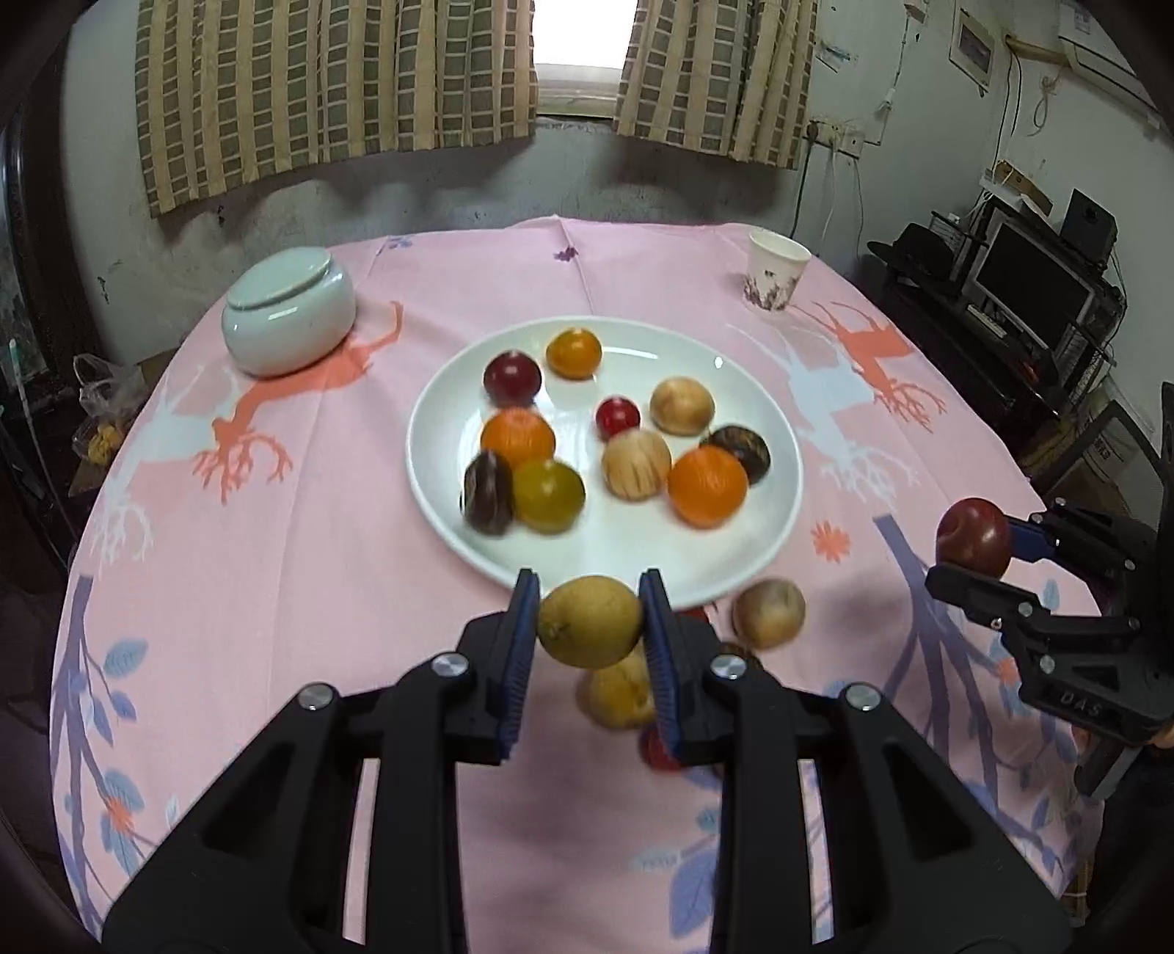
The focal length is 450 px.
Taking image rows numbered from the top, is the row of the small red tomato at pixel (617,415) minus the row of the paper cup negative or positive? Positive.
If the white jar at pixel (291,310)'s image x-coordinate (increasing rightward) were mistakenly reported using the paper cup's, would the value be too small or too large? Too large.
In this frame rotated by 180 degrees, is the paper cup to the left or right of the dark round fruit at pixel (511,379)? Left.
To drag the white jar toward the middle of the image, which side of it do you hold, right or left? Right.
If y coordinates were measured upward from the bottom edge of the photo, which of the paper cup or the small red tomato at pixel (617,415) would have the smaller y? The small red tomato.
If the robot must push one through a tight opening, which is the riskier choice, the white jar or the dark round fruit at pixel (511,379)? The white jar.
